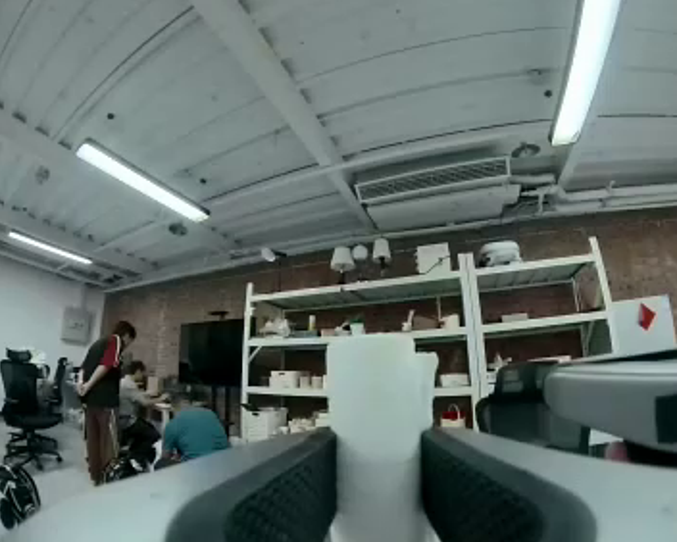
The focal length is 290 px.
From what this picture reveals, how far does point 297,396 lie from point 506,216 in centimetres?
268.4

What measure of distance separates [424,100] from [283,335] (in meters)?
2.16

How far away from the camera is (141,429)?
2.67m

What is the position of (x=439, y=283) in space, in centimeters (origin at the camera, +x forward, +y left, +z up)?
(217.7, -78.7, -9.5)

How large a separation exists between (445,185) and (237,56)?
5.470 ft

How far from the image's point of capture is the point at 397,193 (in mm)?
2318

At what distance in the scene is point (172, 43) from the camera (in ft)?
4.45

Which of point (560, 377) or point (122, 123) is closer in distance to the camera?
point (560, 377)

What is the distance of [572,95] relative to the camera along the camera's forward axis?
3.758ft

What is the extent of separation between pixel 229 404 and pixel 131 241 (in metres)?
2.70

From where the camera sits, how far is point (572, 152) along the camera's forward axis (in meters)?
1.82

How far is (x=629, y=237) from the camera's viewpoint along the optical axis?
2.04 metres

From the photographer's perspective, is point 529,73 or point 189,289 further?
point 189,289

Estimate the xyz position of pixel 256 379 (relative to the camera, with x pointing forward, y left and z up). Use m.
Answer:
(2.811, 0.844, -1.094)

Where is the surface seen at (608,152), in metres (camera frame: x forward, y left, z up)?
(1.891, -2.398, 1.121)

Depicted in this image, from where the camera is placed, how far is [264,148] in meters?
2.28

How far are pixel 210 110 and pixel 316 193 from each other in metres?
1.25

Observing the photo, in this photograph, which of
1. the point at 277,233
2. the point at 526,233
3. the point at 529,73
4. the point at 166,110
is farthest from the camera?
the point at 277,233

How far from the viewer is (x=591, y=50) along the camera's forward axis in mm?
878

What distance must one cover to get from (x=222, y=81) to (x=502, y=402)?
2.42 m

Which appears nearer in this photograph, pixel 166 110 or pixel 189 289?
pixel 166 110

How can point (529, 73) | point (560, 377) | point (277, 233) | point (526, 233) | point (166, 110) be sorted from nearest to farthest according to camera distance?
point (560, 377), point (529, 73), point (166, 110), point (526, 233), point (277, 233)

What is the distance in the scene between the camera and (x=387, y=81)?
1.67 m
